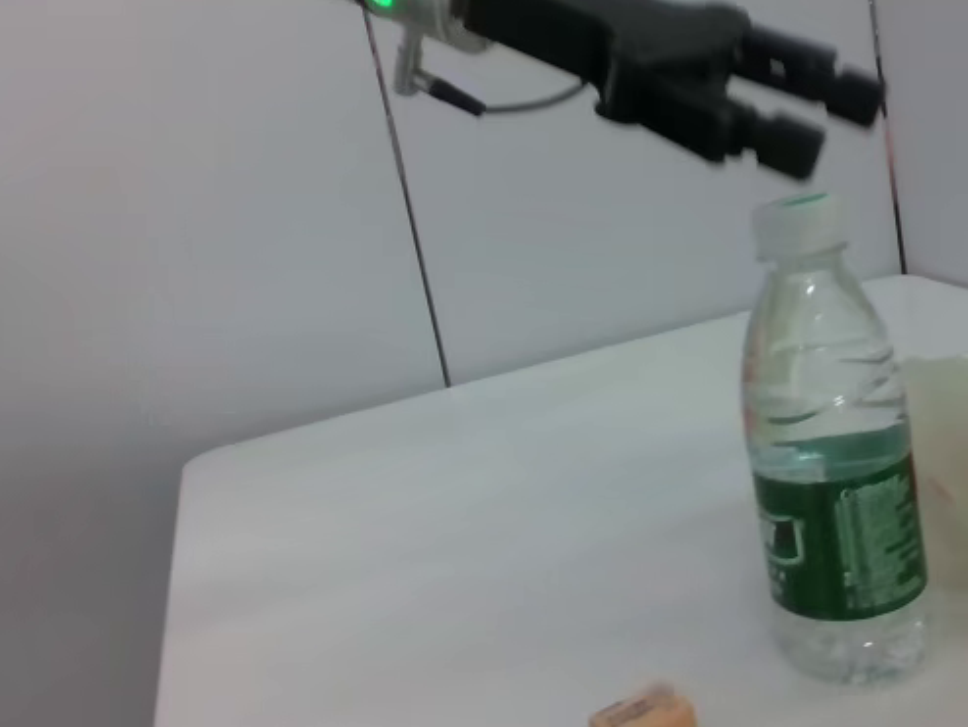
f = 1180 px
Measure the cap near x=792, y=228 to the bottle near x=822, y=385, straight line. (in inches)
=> Around 2 in.
